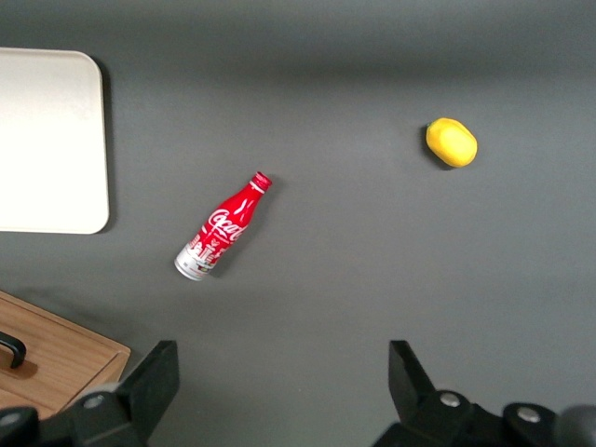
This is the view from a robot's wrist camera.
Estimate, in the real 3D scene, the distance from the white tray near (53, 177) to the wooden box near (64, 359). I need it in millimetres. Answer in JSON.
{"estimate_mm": 276}
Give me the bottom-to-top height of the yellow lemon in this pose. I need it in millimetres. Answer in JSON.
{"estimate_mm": 46}
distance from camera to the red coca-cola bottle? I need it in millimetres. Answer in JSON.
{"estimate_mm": 529}
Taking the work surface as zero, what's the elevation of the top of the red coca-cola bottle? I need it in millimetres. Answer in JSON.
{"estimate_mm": 41}
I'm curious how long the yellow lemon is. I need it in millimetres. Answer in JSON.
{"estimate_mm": 78}
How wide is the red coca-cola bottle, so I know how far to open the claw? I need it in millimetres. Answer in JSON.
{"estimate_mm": 54}
